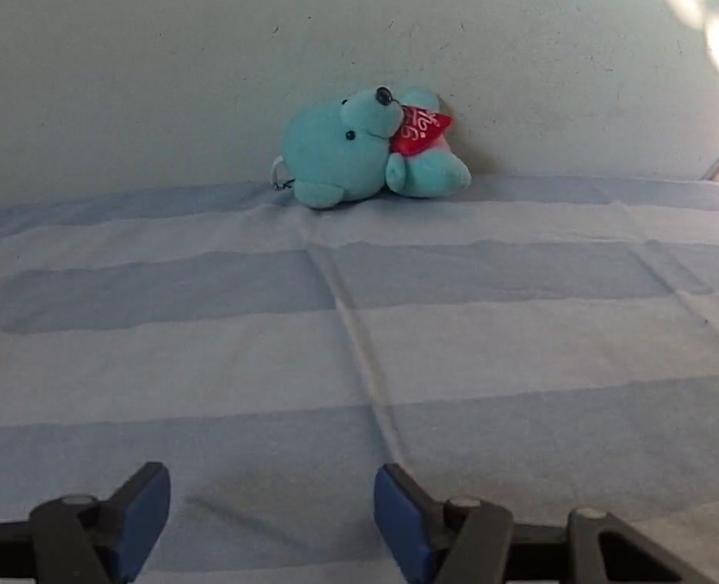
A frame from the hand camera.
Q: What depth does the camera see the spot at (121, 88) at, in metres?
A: 0.343 m
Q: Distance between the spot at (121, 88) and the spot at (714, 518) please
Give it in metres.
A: 0.394 m
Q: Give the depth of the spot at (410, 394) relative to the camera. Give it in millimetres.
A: 205 mm
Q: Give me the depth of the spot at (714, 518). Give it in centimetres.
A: 15.5 cm
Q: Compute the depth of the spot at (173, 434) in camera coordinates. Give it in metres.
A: 0.183 m
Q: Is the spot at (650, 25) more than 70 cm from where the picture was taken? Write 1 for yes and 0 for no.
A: 0
